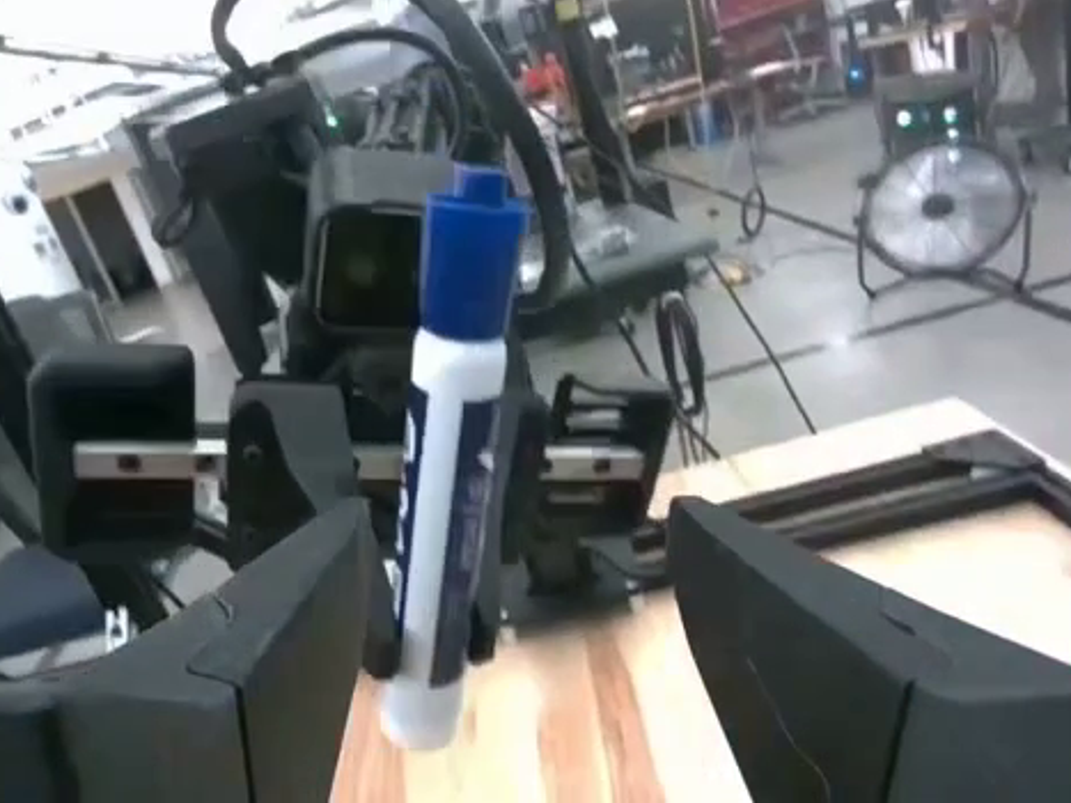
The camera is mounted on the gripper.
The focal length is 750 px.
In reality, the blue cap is 1.6 centimetres wide.
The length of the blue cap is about 2.8 centimetres.
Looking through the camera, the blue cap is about 11.9 centimetres away.
